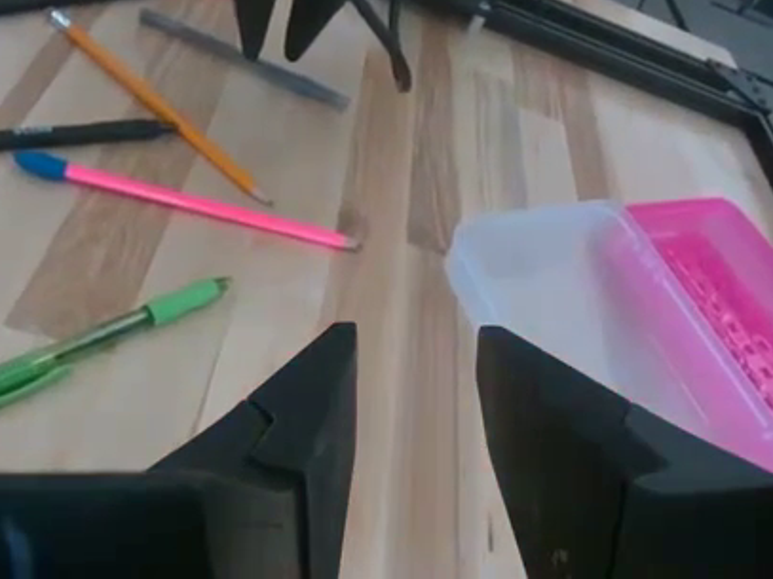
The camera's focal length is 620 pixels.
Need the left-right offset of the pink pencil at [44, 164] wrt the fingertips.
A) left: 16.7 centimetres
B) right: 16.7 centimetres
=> A
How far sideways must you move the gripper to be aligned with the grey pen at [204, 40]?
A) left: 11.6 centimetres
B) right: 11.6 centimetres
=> A
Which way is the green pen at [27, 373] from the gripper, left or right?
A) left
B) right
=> A
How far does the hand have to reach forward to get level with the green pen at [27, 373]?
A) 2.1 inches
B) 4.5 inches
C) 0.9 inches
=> B
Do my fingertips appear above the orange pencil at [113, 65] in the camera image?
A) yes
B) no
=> B
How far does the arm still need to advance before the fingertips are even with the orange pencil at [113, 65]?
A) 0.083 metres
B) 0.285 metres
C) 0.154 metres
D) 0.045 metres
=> B
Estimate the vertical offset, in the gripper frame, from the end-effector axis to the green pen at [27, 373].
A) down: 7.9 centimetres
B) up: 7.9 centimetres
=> A
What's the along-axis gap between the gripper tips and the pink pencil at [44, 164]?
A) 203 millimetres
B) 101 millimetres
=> A
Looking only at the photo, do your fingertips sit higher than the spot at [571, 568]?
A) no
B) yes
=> B
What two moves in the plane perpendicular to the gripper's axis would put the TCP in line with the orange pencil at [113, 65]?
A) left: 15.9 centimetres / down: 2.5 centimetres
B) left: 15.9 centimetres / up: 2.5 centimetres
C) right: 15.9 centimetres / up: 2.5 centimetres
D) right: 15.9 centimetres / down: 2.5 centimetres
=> B
